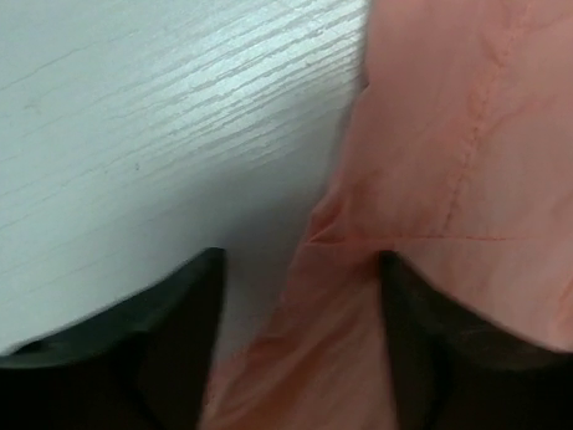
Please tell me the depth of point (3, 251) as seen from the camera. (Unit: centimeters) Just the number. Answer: 15.9
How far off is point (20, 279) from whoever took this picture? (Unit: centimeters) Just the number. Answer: 16.0
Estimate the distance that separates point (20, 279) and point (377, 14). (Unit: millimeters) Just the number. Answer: 137
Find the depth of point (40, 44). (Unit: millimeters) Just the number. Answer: 144
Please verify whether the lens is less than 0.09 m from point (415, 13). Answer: Nope.
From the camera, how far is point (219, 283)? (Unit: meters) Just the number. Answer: 0.138
